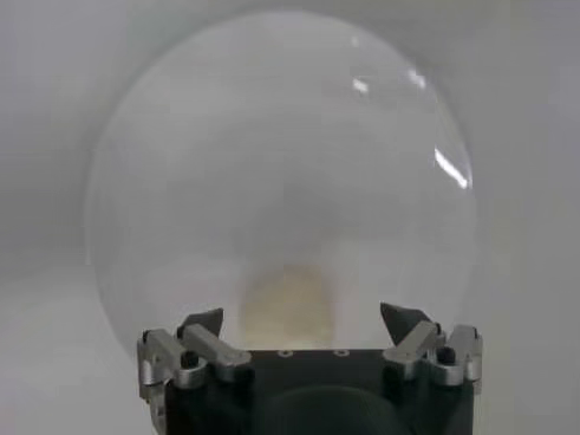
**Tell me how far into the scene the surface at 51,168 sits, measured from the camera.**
roughly 266 mm

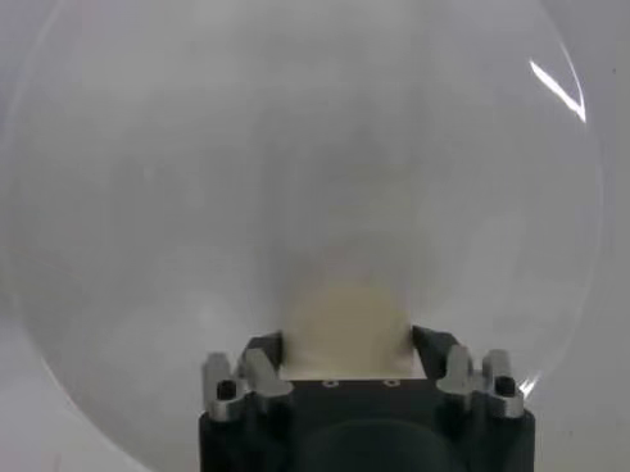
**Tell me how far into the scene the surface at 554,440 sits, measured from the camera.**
roughly 278 mm

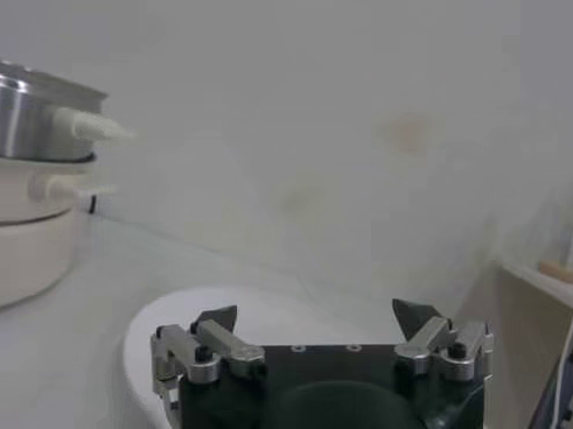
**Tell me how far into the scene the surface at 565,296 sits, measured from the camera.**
roughly 543 mm

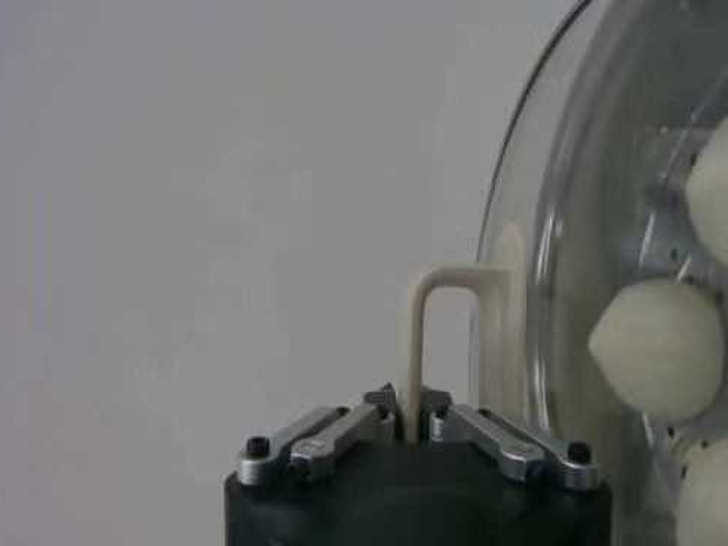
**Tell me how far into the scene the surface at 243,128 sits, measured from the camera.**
roughly 521 mm

